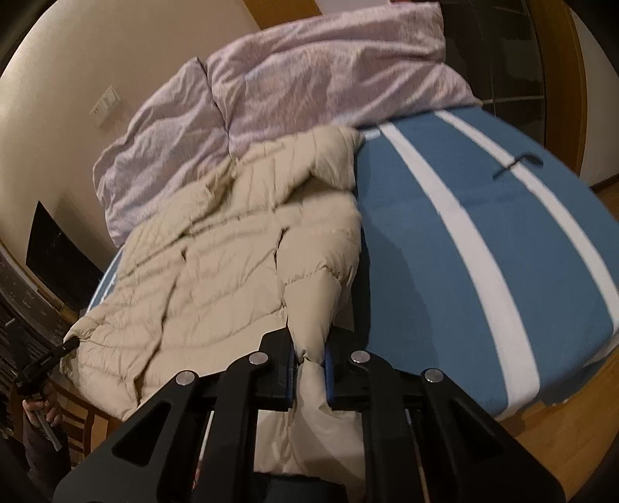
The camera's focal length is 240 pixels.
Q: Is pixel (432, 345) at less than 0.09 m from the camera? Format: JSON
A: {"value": false}
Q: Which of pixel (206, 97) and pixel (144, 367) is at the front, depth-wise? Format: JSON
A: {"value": "pixel (144, 367)"}
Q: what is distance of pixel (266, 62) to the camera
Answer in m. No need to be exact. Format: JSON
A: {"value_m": 0.39}
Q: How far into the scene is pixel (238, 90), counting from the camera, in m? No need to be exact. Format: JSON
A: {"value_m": 0.43}
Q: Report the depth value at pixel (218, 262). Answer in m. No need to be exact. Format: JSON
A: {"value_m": 0.28}
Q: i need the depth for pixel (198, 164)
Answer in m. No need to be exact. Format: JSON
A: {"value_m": 0.55}
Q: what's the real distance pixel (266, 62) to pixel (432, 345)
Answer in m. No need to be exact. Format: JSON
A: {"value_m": 0.56}
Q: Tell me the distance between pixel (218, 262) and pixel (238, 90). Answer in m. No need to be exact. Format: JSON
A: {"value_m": 0.41}
